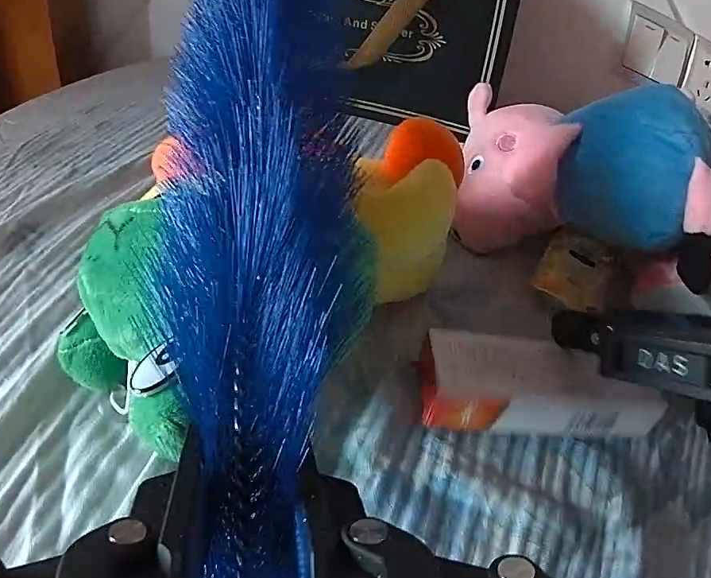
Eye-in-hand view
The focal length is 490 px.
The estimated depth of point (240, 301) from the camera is 103 mm.
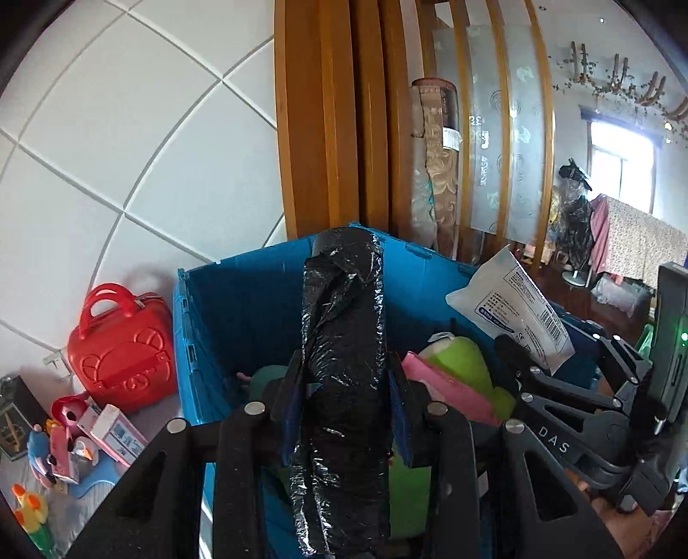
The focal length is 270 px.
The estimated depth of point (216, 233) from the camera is 603 mm.
